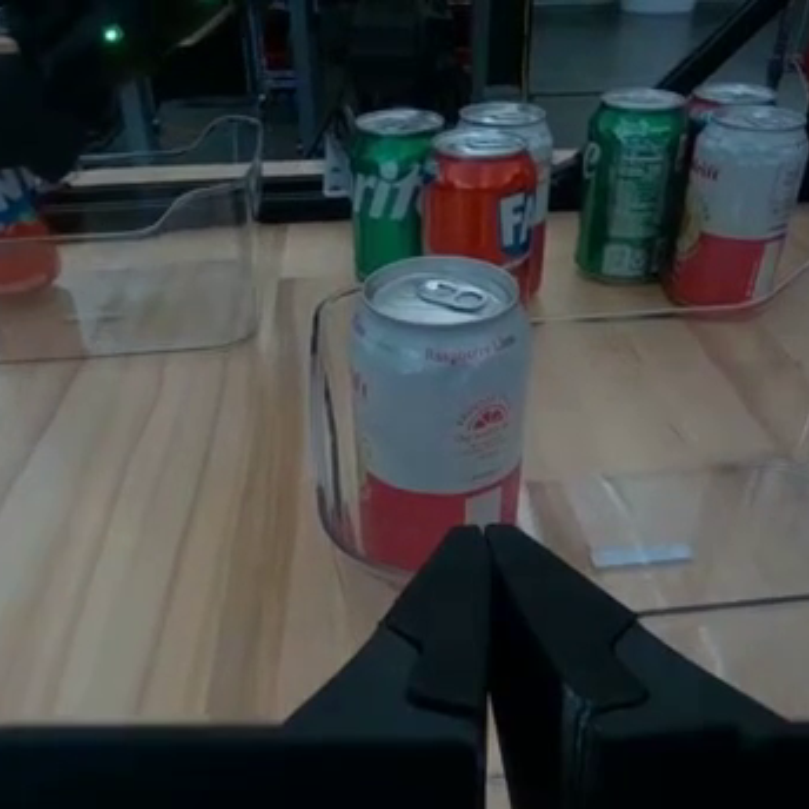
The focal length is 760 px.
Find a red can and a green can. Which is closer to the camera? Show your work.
Red can: at (483, 172), depth: about 41.2 cm
Green can: at (636, 137), depth: about 49.3 cm
Compare the depths: 41.2 < 49.3
Answer: red can
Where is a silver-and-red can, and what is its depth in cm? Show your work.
Position in the image: (440, 349)
Edge pixels: (356, 413), (523, 413)
Span in pixels = 523 - 356 = 167 px
Real span: about 5.9 cm
Depth = focal length * real span / span in pixels = 760 * 5.9 / 167 = 26.9 cm
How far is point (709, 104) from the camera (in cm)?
50.0
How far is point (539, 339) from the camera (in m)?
0.494
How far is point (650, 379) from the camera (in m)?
0.450
